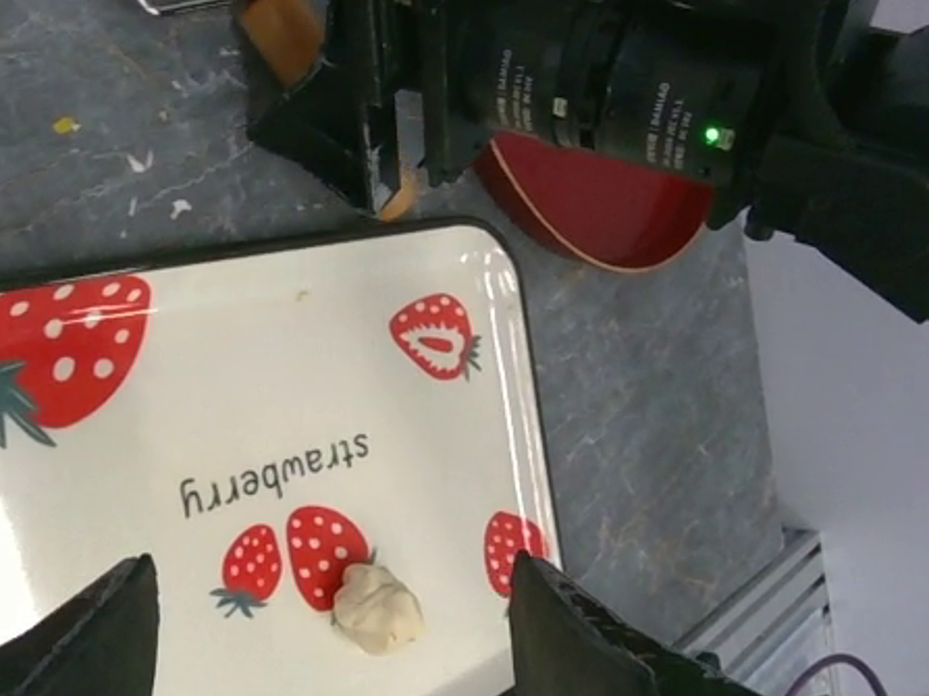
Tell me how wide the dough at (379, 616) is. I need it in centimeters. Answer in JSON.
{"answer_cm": 4.2}
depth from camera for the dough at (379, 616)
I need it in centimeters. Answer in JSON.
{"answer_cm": 42.1}
